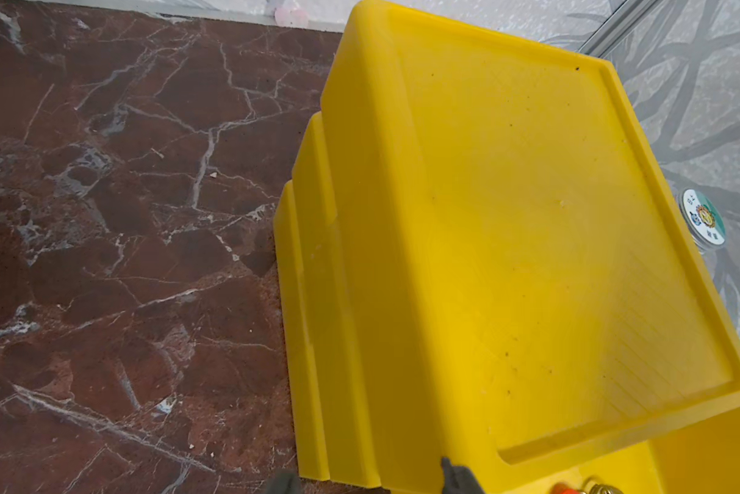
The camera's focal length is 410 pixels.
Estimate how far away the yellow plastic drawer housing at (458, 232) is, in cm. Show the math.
Physical size ≈ 19.8 cm
Edge pixels: (374, 0), (547, 475)
Size in pixels = √((547 − 374)² + (475 − 0)²) = 506 px
Distance from the camera = focal length × physical size ÷ size in pixels = 410 × 19.8 ÷ 506 = 16.0 cm
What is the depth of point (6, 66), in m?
0.34
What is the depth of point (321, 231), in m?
0.24
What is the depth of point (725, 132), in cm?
63.7
